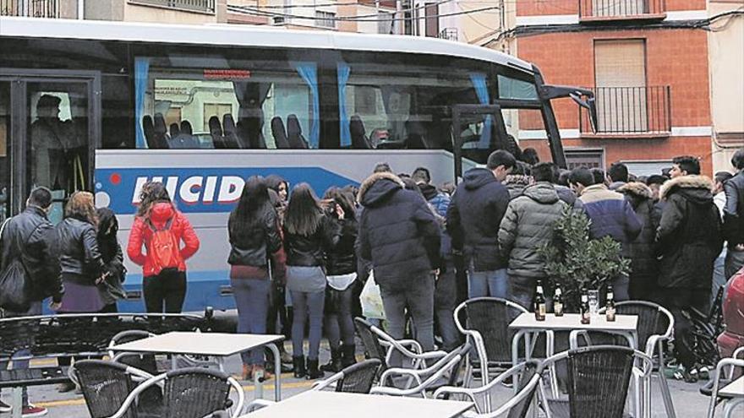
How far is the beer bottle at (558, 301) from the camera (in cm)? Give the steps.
Endpoints: (559, 287), (558, 316)
True size ≈ 21.6 cm
Apparent size = √((559 − 558)² + (316 − 287)²) = 29 px
Focal length ≈ 940 px
Depth = focal length × true size ÷ apparent size = 940 × 21.6 ÷ 29 = 700.1 cm
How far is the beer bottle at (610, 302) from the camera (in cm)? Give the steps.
Endpoints: (610, 287), (610, 321)
True size ≈ 24.1 cm
Apparent size = 321 − 287 = 34 px
Depth = focal length × true size ÷ apparent size = 940 × 24.1 ÷ 34 = 666.3 cm
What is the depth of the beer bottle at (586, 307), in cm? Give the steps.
Endpoints: (585, 290), (585, 324)
True size ≈ 23.7 cm
Apparent size = 324 − 290 = 34 px
Depth = focal length × true size ÷ apparent size = 940 × 23.7 ÷ 34 = 655.2 cm
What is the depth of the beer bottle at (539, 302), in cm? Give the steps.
Endpoints: (538, 280), (542, 320)
True size ≈ 28.9 cm
Apparent size = √((542 − 538)² + (320 − 280)²) = 40 px
Depth = focal length × true size ÷ apparent size = 940 × 28.9 ÷ 40 = 679.1 cm
